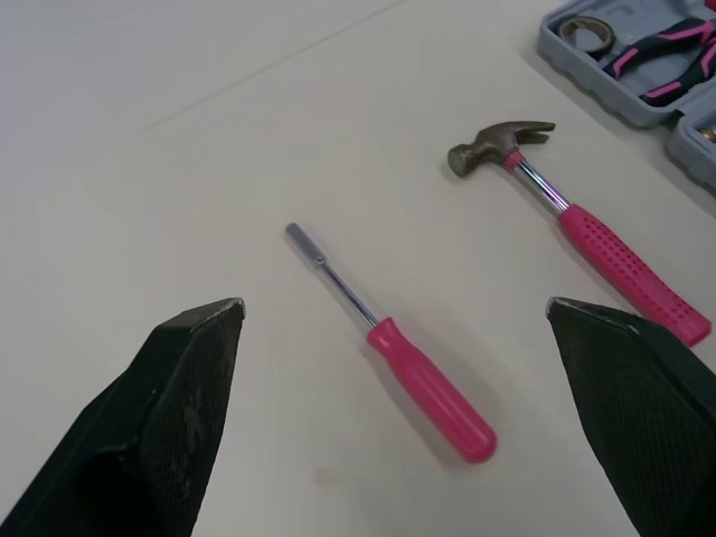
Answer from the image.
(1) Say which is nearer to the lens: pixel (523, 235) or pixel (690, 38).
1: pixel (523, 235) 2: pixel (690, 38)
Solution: 1: pixel (523, 235)
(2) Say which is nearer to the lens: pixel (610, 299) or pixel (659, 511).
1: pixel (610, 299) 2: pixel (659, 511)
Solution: 2: pixel (659, 511)
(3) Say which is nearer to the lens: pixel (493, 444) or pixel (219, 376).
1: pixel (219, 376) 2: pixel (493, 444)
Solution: 1: pixel (219, 376)
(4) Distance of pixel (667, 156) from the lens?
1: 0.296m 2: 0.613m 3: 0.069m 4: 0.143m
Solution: 1: 0.296m
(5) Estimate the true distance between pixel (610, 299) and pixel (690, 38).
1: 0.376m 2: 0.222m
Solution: 2: 0.222m
